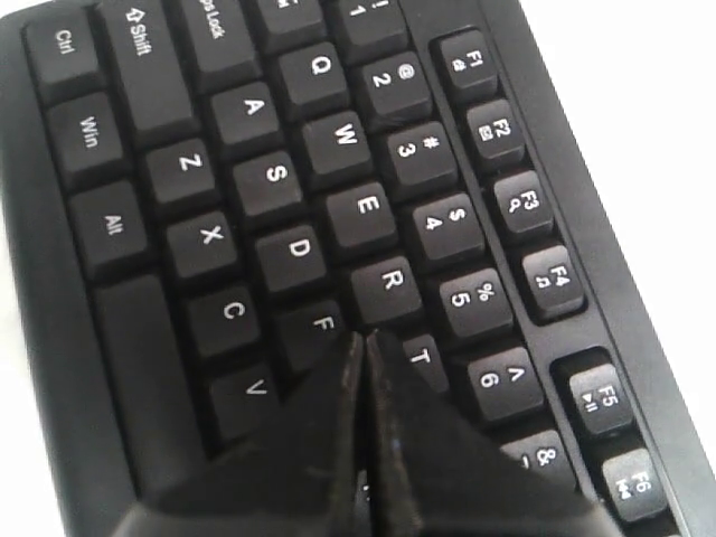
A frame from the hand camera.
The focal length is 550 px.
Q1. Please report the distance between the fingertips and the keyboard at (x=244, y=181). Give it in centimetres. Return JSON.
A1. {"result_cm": 5.8}

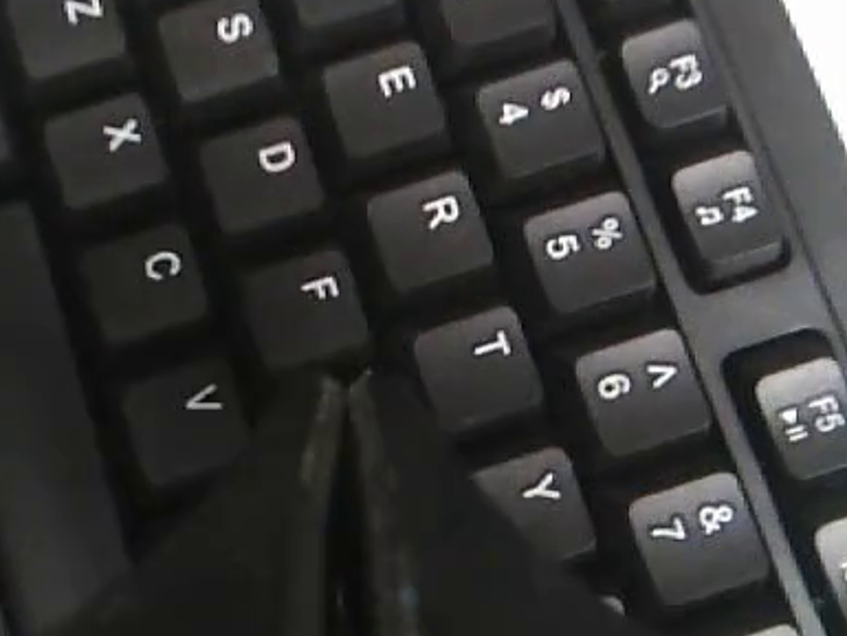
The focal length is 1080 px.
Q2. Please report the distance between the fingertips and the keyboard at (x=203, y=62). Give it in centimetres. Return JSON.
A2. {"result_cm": 6.2}

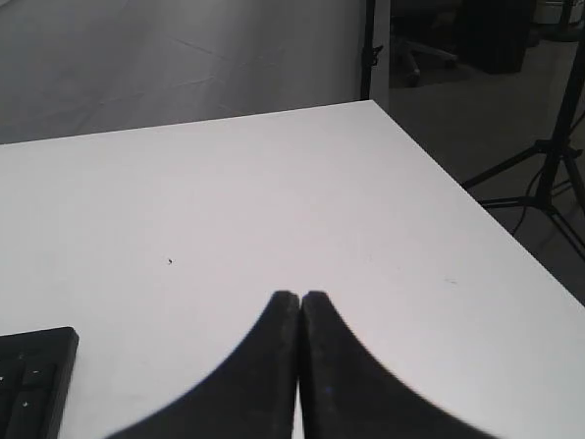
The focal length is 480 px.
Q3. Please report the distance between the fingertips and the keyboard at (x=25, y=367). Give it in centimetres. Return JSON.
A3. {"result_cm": 26.0}

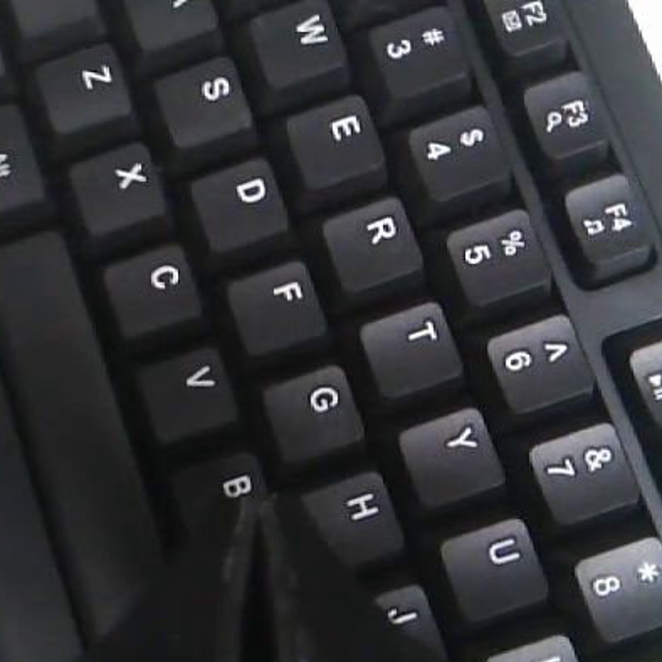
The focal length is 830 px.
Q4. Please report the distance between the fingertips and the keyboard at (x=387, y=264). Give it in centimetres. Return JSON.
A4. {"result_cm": 5.9}

